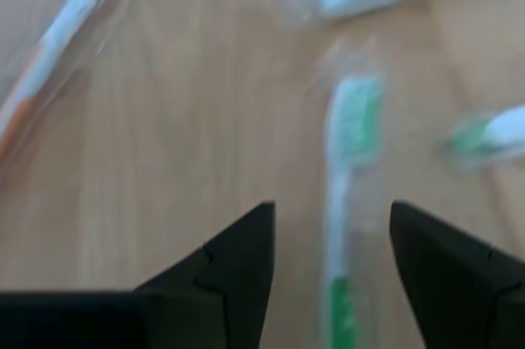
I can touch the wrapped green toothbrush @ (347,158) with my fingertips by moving 0.7 centimetres to the right, 1.1 centimetres up and 1.7 centimetres forward.
